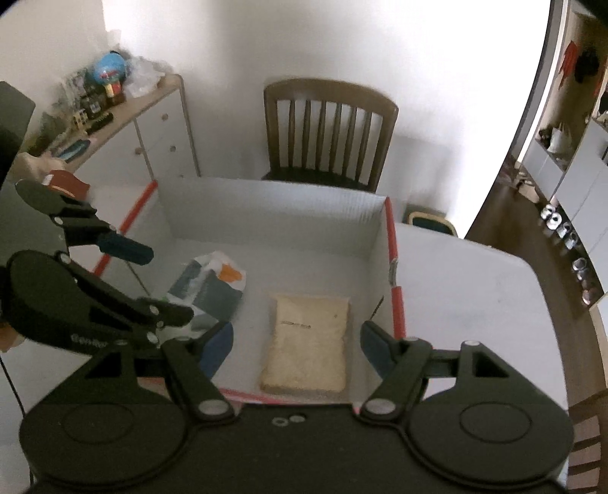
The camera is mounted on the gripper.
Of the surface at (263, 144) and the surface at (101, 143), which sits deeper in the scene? the surface at (263, 144)
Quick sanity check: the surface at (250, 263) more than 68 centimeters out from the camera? no
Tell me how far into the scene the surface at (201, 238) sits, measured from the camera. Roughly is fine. 37 centimeters
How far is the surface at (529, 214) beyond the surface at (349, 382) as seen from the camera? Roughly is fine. 142 centimeters
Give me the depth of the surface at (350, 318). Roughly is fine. 31 centimeters
